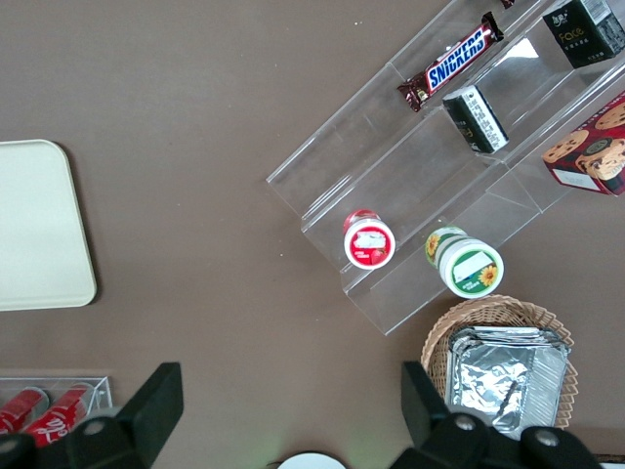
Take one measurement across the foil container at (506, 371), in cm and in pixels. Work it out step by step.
Physical span: about 17.3 cm
Edges: (447, 376), (561, 386)
Apparent span = sqrt((561 - 447)^2 + (386 - 376)^2) = 114 px
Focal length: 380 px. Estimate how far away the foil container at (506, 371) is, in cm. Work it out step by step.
Depth = focal length * physical span / apparent span = 380 * 17.3 / 114 = 57.7 cm
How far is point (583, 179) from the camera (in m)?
0.355
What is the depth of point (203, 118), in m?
0.545
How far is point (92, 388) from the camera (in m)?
0.642
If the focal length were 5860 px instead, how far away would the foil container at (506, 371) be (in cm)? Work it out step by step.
Depth = focal length * physical span / apparent span = 5860 * 17.3 / 114 = 889.3 cm
